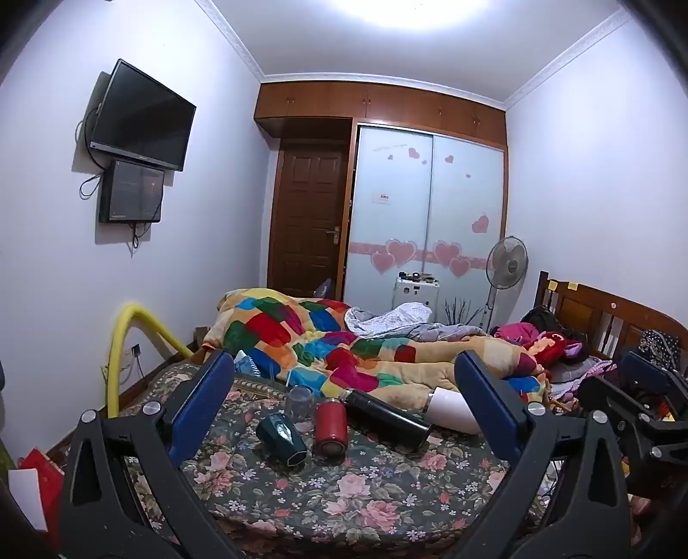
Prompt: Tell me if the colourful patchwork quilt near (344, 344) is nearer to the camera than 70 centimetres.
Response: Nope.

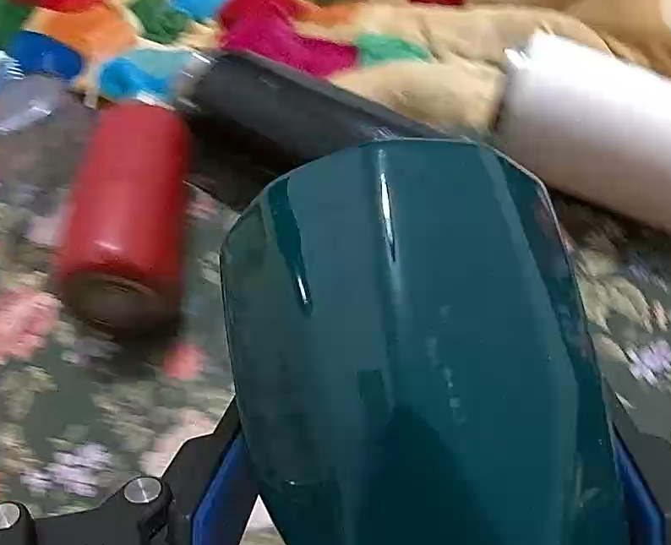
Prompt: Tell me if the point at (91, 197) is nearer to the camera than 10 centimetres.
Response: Nope.

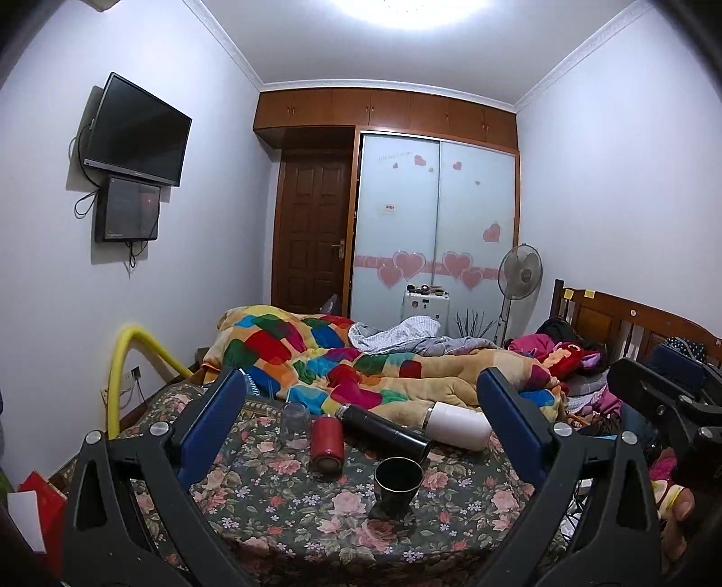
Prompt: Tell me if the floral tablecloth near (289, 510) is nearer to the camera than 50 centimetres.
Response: Yep.

